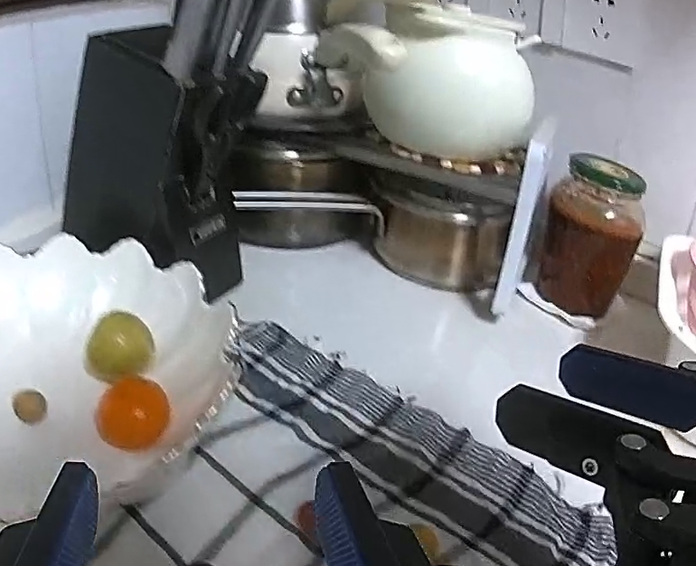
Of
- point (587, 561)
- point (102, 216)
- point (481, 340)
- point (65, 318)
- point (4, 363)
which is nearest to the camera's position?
point (587, 561)

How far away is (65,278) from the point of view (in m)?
0.40

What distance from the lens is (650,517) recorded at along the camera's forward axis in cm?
9.2

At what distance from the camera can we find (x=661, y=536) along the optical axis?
8.8 centimetres

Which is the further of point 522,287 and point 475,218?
point 522,287

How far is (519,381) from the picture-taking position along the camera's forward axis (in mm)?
437

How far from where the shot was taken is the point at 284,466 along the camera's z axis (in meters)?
0.33

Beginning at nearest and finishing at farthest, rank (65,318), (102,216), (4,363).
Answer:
(4,363), (65,318), (102,216)

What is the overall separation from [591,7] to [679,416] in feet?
1.67

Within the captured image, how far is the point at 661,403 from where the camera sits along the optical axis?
0.510 feet

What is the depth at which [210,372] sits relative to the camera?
325mm

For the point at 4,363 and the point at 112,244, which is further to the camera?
the point at 112,244

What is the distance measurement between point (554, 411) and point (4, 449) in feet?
1.02

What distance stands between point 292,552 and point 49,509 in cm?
21.7

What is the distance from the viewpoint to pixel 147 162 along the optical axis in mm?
382

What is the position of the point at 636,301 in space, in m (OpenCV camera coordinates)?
(0.344, 0.013, 0.591)

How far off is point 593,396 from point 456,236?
0.35m

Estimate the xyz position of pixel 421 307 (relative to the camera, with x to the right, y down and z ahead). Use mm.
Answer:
(69, 22, 513)

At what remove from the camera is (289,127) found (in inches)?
19.84

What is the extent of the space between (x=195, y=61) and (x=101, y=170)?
131mm

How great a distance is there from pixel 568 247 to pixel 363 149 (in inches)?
8.44

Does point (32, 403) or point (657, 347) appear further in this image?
point (657, 347)

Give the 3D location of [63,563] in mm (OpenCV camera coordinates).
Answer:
(-46, 48, 76)
